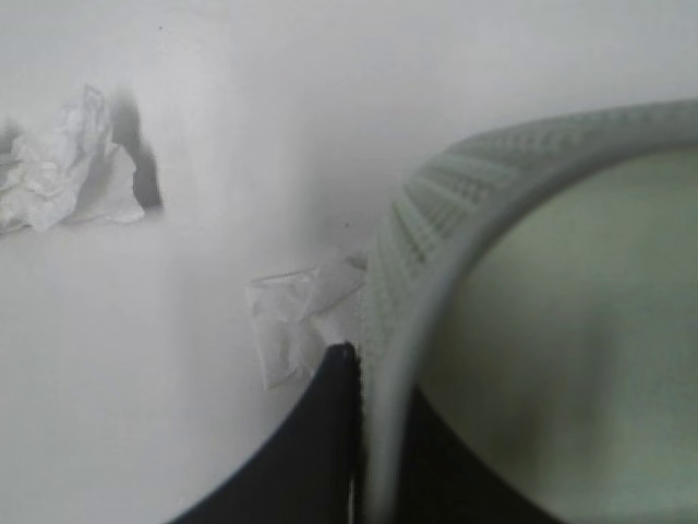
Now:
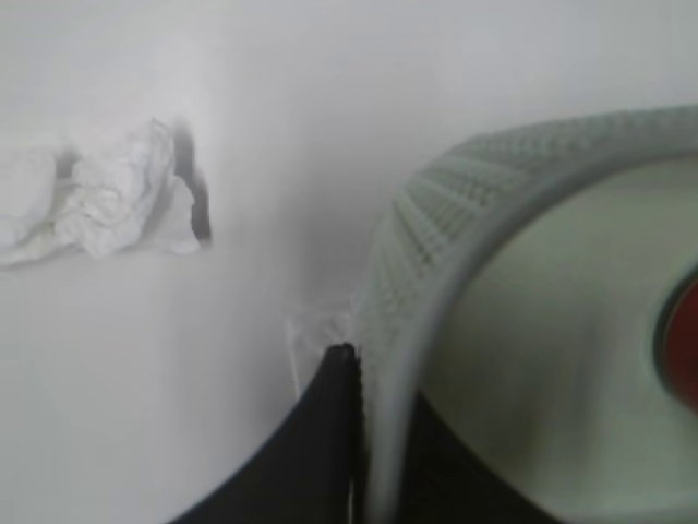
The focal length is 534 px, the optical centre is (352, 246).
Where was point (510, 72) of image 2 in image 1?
[463, 22]
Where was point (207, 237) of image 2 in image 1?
[156, 207]
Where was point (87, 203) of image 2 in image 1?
[28, 177]
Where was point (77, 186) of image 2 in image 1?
[20, 161]
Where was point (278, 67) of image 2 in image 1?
[219, 28]
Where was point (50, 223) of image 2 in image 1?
out of view
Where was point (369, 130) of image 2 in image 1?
[318, 90]
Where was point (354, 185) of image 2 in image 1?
[307, 148]
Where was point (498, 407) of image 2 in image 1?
[452, 361]
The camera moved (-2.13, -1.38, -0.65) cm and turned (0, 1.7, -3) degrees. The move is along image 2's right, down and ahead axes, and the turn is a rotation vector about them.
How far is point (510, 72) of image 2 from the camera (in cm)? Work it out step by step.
In image 1: (463, 22)
Lens distortion: small
Without the rotation = (463, 22) rotated by (0, -1.7, 3) degrees = (458, 29)
Shift in x = 458 − 510 = -52 px
Pixels from centre = 458 − 352 = 106 px
Depth = (focal length × move right − pixels from centre × move ahead) / shift = (534 × (-2.13) − 106 × (-0.65)) / (-52) = (-1137.42 − (-68.9)) / (-52) = -1068.52 / (-52) = 20.5 cm
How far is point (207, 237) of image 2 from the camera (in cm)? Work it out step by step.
In image 1: (156, 207)
Lens distortion: small
Without the rotation = (156, 207) rotated by (0, -1.7, 3) degrees = (140, 196)
Shift in x = 140 − 207 = -67 px
Pixels from centre = 140 − 352 = -212 px
Depth = (focal length × move right − pixels from centre × move ahead) / shift = (534 × (-2.13) − (-212) × (-0.65)) / (-67) = (-1137.42 − 137.8) / (-67) = -1275.22 / (-67) = 19.0 cm
